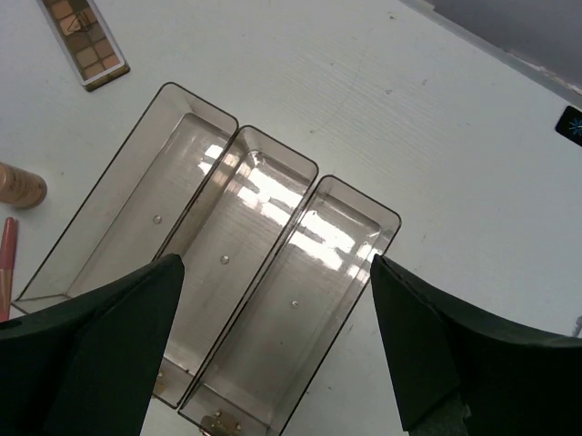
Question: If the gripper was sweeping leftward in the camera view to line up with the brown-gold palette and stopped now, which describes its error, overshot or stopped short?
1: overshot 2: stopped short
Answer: 2

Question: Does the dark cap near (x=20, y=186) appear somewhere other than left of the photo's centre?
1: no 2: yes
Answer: 1

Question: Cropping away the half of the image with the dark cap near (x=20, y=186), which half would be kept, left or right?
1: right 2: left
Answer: 1

